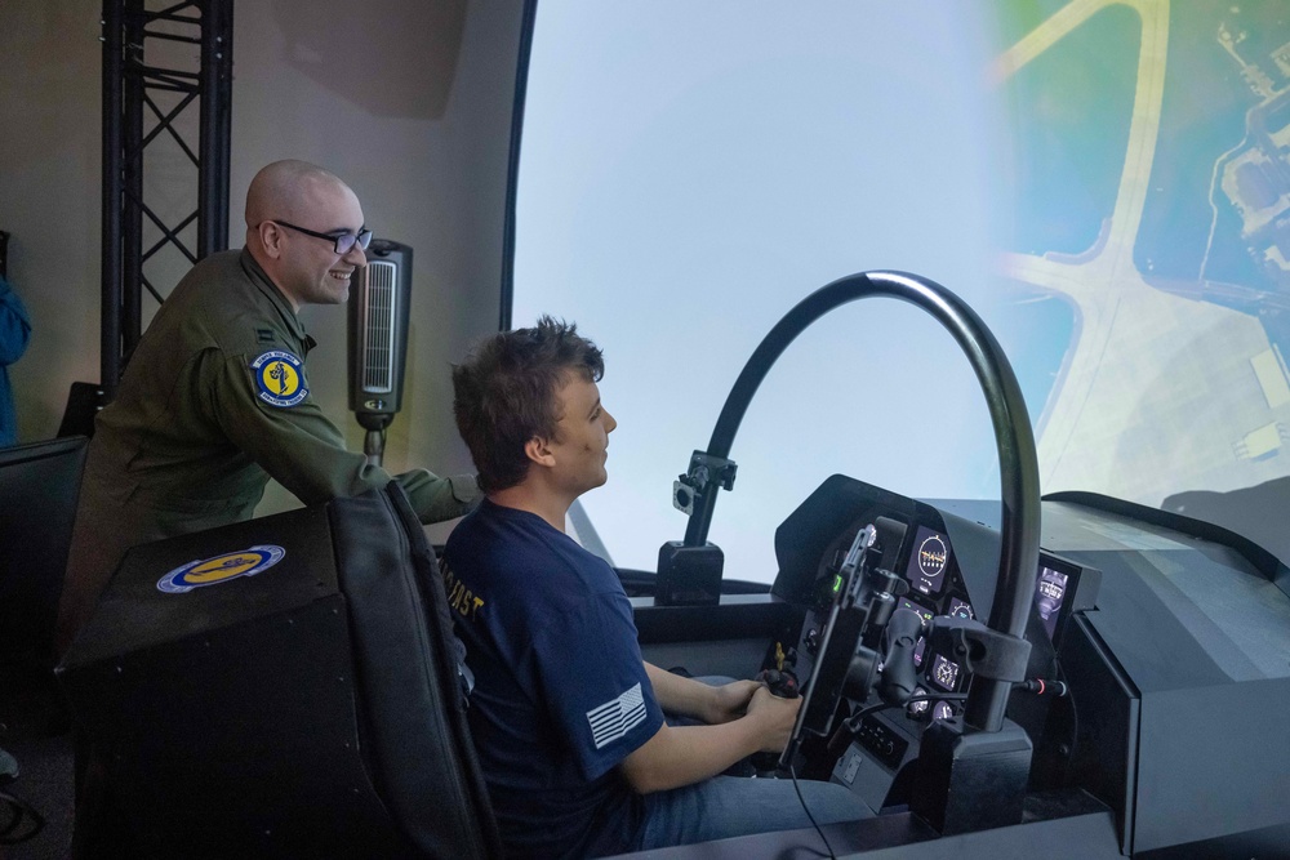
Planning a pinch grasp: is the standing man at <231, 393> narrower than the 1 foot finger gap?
No.
